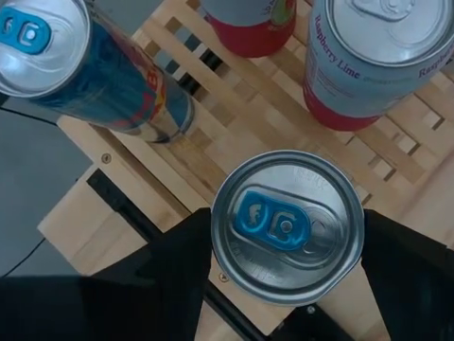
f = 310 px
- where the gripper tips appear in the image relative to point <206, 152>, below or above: below
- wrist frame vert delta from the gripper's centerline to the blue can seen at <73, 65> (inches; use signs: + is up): +2.1
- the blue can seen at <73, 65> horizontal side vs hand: left
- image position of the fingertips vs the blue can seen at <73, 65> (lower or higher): lower
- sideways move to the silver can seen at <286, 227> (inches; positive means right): -0.1
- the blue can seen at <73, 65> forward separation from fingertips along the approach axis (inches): 1.2
